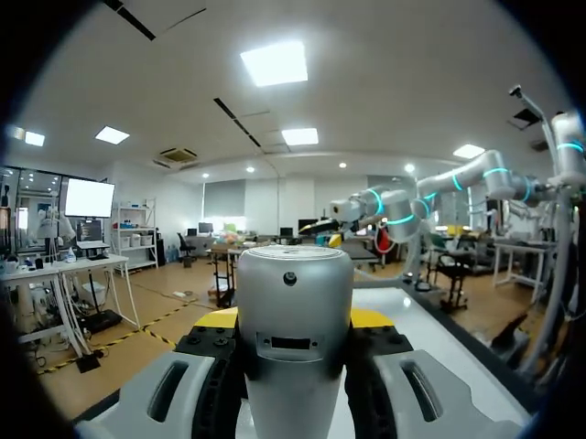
Query: Okay, point [241, 107] versus point [215, 74]: which one's closer to the camera?
Result: point [215, 74]
Query: Okay, point [266, 307] versus point [395, 151]: which one's closer to the camera?
Result: point [266, 307]
Query: Okay, point [252, 319] versus point [276, 140]: which one's closer to the camera?
Result: point [252, 319]
Query: In this picture, how far from the camera is point [348, 76] in cm? Leave out the unit.
Result: 164
